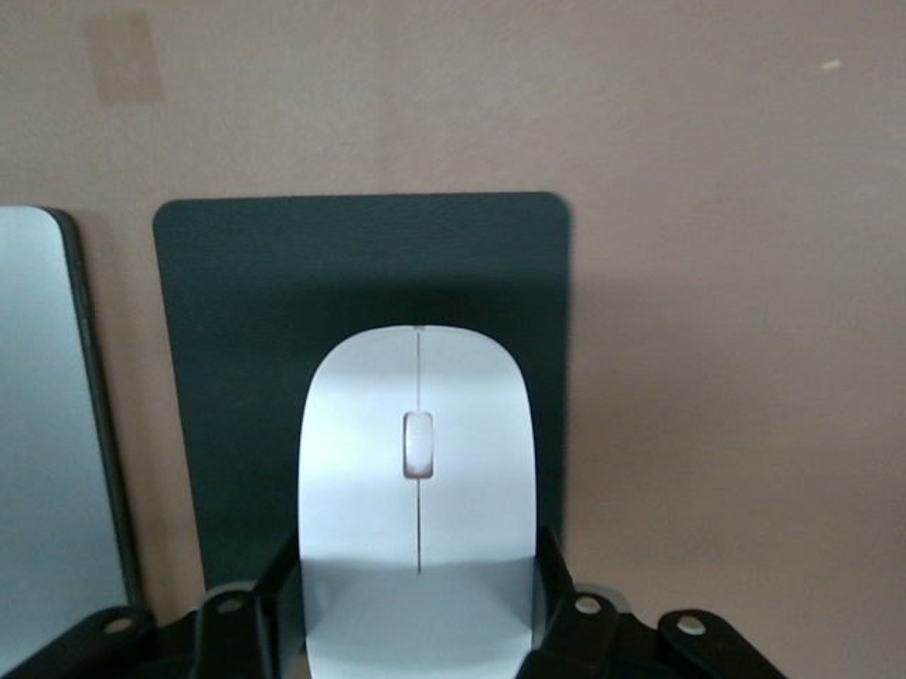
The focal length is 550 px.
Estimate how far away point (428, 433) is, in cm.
13.3
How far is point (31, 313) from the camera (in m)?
0.208
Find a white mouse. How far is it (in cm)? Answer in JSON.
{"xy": [416, 446], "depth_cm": 13.3}
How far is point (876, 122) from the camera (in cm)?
21.7
